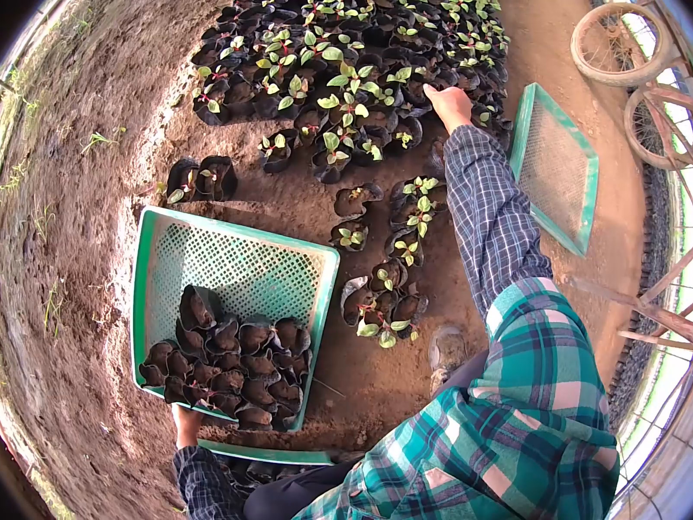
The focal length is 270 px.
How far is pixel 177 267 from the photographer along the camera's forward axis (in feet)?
1.619

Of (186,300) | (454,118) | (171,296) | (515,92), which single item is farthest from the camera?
(515,92)

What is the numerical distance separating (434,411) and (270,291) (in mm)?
403

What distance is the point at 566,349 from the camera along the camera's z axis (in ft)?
0.458

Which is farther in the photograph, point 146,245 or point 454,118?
point 146,245

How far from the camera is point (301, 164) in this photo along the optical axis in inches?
20.62

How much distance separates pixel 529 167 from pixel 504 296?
63.4 centimetres

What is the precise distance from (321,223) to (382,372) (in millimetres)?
368

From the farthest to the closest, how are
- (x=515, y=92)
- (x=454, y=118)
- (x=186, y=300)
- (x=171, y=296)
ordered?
(x=515, y=92) > (x=171, y=296) > (x=186, y=300) > (x=454, y=118)

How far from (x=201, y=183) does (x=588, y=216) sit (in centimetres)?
117.2

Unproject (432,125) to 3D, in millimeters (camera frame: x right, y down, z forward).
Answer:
(201, -323, 559)

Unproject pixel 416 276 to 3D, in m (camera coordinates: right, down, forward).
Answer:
(0.156, 0.037, 0.581)

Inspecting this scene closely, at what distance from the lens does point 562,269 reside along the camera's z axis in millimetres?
734

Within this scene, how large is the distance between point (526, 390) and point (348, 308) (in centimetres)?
40.5

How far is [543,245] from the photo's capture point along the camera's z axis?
0.698 meters

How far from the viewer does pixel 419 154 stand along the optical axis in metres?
0.571

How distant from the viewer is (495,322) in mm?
214

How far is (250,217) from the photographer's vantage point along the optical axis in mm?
519

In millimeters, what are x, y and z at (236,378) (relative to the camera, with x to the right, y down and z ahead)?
(-233, 245, 486)

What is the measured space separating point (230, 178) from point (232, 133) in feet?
0.382

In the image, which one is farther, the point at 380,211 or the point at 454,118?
the point at 380,211

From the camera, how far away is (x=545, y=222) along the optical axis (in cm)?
59.9
